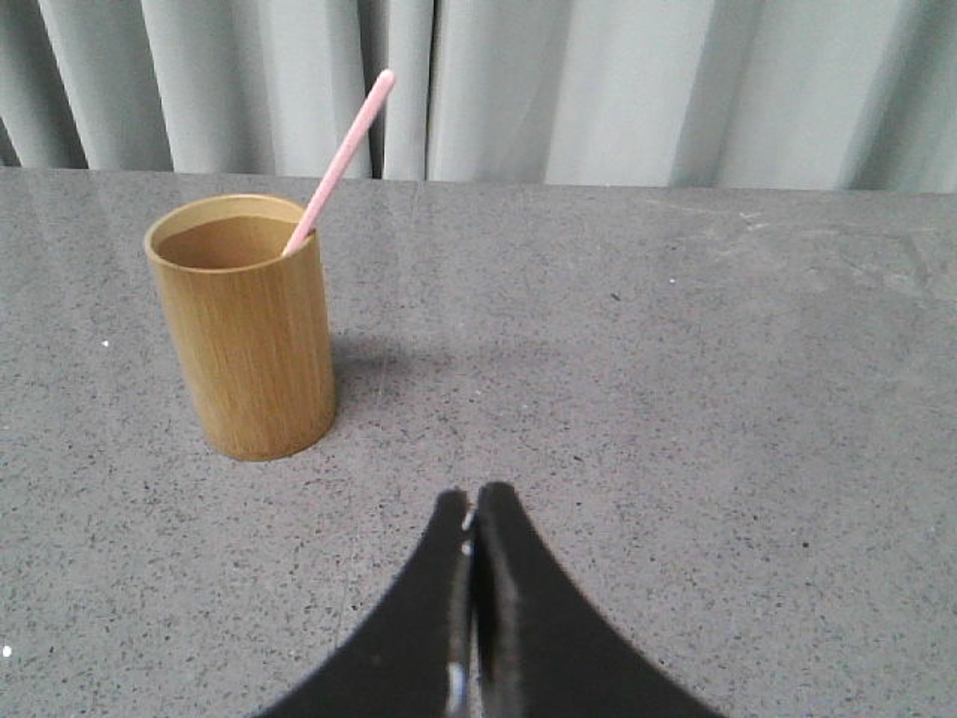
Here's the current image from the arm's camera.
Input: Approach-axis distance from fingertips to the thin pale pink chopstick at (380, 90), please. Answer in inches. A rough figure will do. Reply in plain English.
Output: The along-axis distance from the fingertips to the thin pale pink chopstick works out to 10 inches.
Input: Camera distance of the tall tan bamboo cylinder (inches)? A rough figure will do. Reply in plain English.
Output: The tall tan bamboo cylinder appears at a camera distance of 14 inches.
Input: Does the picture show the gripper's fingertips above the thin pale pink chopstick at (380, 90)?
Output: No.
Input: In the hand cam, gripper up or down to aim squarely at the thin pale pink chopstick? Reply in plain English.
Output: In the camera picture, the vertical way to aim at the thin pale pink chopstick is up.
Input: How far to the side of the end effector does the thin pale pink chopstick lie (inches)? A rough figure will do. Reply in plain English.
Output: In the left-right direction, the thin pale pink chopstick is displaced from the claw by 2 inches left.
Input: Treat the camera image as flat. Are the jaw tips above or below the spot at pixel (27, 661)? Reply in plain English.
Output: In the camera image, the jaw tips are above the spot at pixel (27, 661).
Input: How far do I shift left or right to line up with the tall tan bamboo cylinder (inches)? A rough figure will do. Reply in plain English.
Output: In the left-right direction, the tall tan bamboo cylinder is displaced from the claw by 5 inches left.
